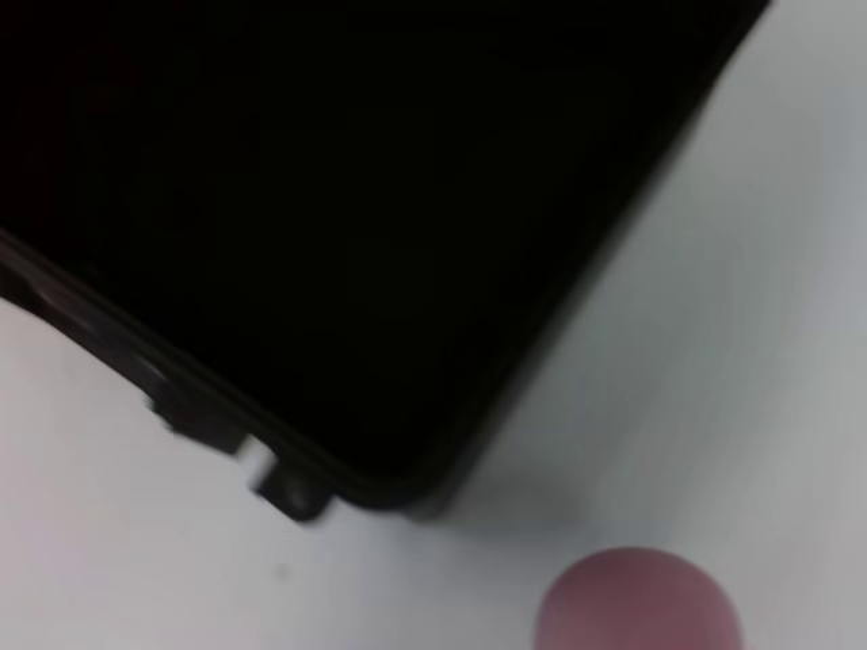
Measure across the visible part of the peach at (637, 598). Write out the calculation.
Real span ≈ 6.1 cm
Edge pixels: (543, 598), (728, 598)
Span in the image = 728 - 543 = 185 px
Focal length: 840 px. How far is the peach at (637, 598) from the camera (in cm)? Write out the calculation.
Depth = focal length · real span / span in the image = 840 · 6.1 / 185 = 27.7 cm
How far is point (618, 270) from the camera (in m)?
0.313
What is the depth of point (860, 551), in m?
0.285
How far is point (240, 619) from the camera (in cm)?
29.2
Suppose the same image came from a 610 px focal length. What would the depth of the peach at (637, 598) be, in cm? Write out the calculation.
Depth = focal length · real span / span in the image = 610 · 6.1 / 185 = 20.1 cm
